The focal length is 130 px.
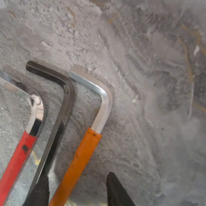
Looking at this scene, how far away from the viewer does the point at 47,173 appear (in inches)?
4.02

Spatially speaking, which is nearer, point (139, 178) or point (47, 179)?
point (47, 179)

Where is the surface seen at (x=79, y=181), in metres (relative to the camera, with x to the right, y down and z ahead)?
(-0.019, 0.058, 0.104)

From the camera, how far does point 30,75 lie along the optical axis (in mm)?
103

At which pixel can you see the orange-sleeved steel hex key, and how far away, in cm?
[80, 153], 9.6 cm

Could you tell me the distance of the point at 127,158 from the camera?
0.107 meters

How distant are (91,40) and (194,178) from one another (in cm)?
12.1

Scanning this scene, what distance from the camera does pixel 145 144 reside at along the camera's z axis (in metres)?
0.109

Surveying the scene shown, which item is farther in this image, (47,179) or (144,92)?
(144,92)

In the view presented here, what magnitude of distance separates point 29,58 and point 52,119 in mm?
52

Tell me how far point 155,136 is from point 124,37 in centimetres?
7.4

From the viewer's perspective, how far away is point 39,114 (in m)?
0.094

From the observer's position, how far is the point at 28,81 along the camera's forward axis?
0.102 m

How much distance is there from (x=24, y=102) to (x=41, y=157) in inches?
1.77

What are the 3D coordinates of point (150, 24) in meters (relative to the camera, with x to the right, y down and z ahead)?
(0.034, -0.055, 0.111)

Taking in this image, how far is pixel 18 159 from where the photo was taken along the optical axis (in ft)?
0.300

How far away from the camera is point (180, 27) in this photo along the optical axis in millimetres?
112

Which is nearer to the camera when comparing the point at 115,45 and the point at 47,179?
the point at 47,179
